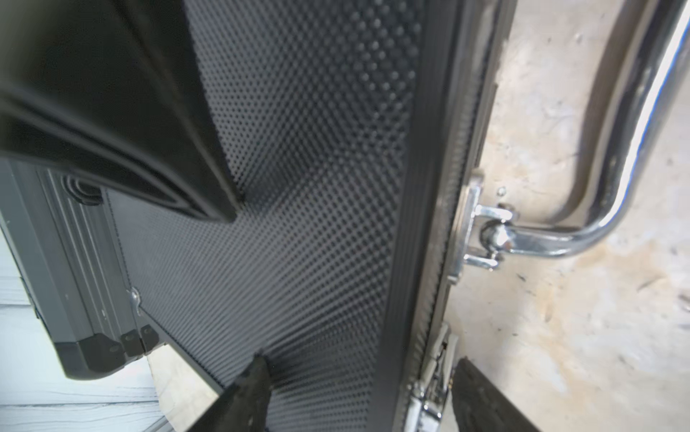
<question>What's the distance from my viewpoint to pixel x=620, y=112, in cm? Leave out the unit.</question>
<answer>6.6</answer>
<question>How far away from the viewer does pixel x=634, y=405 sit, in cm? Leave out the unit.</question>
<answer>7.9</answer>
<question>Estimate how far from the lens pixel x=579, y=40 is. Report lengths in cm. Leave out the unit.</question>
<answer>6.8</answer>
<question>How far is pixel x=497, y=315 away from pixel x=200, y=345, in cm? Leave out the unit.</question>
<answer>14.5</answer>
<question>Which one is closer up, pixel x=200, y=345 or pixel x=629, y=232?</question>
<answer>pixel x=629, y=232</answer>
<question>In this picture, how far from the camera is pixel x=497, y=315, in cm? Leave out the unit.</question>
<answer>9.6</answer>
